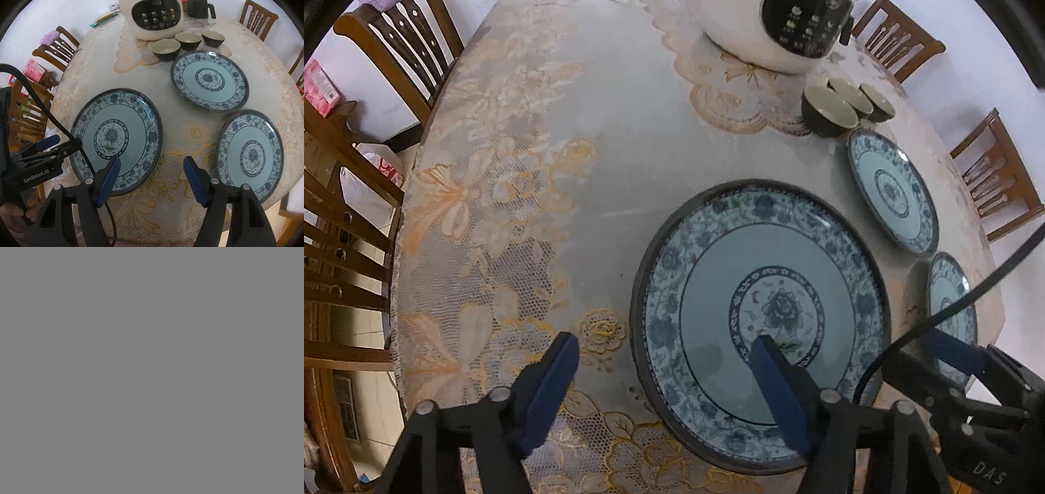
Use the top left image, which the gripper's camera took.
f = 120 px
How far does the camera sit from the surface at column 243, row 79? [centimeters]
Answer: Along the camera's viewing axis, the surface at column 243, row 79 is 15.7 centimeters out.
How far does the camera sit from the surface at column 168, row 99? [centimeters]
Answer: Along the camera's viewing axis, the surface at column 168, row 99 is 18.8 centimeters out.
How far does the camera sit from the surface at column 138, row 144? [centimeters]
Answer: Along the camera's viewing axis, the surface at column 138, row 144 is 16.8 centimeters out.
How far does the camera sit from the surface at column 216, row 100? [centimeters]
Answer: Along the camera's viewing axis, the surface at column 216, row 100 is 16.5 centimeters out.
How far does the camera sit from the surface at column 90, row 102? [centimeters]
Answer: Along the camera's viewing axis, the surface at column 90, row 102 is 20.0 centimeters out.
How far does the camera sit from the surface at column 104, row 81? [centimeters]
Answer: Along the camera's viewing axis, the surface at column 104, row 81 is 23.8 centimeters out.
